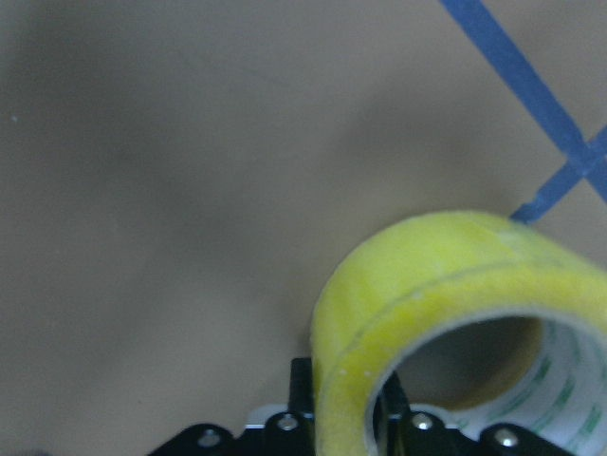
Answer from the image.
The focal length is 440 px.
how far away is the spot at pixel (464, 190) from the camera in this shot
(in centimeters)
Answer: It's 18.7 cm away.
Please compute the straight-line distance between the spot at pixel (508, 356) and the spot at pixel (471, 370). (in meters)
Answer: It comes to 0.016 m.
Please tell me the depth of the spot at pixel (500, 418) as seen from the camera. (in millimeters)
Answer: The spot at pixel (500, 418) sits about 172 mm away.
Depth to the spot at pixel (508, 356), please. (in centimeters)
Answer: I'd say 17.7 cm.
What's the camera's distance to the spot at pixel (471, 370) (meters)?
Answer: The depth is 0.179 m.
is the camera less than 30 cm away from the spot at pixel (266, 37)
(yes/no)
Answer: yes
